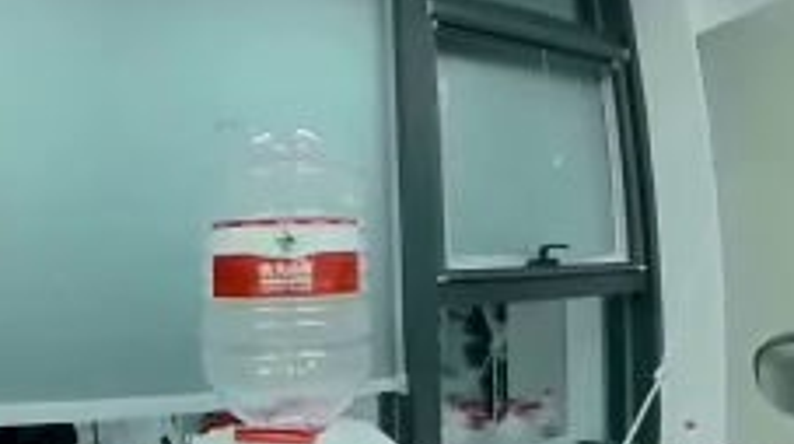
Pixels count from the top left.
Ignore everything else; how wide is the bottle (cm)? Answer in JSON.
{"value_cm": 20}

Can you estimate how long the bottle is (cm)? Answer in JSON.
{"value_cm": 39}

